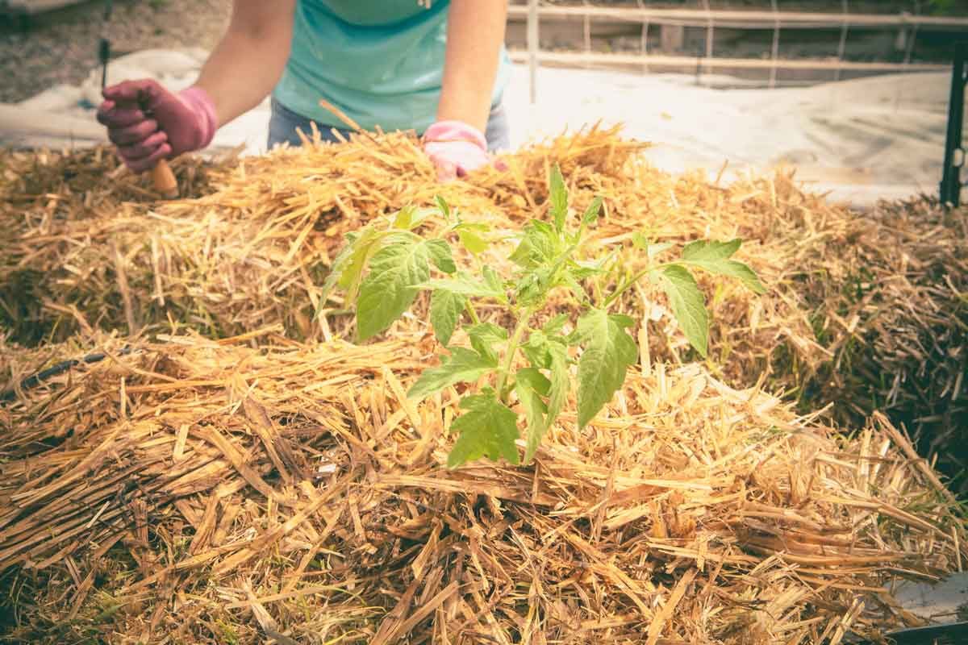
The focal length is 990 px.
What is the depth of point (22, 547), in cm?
69.7
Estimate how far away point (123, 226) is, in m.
1.136
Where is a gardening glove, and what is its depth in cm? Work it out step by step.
Pixel: (156, 121)
Edges: (98, 120), (217, 122)
Size in pixels = √((217 − 98)² + (122 − 120)²) = 119 px
Actual size ≈ 14.0 cm
Depth = focal length × actual size ÷ size in pixels = 990 × 14.0 ÷ 119 = 116.5 cm
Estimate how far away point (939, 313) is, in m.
1.072
